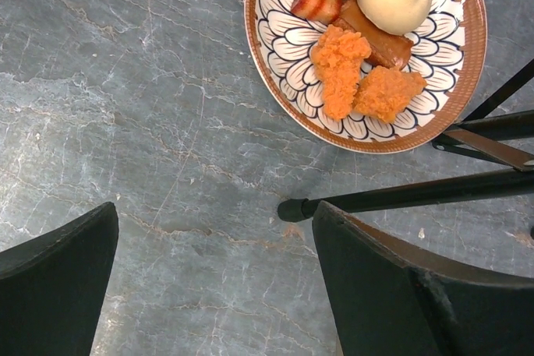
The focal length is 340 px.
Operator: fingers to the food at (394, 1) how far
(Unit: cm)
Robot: The gap is 21.6cm.
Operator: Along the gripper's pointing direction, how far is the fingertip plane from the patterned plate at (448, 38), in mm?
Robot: Estimated 188mm.
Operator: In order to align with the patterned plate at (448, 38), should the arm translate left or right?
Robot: Right, I think.
